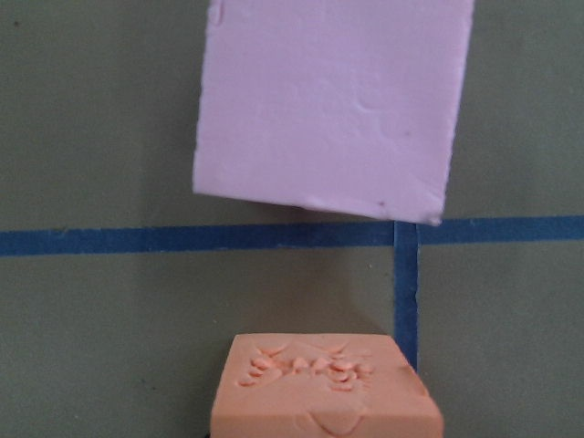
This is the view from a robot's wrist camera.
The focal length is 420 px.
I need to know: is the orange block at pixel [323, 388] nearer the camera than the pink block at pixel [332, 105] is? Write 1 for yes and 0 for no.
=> 0
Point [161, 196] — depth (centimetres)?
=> Approximately 16.0 cm.
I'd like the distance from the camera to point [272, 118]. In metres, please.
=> Depth: 0.101 m.
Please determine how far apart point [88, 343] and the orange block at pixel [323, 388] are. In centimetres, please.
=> About 9.8 cm, straight-line.
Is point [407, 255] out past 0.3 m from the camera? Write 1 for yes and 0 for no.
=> 0
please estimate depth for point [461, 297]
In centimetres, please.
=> Somewhere near 16.9 cm.
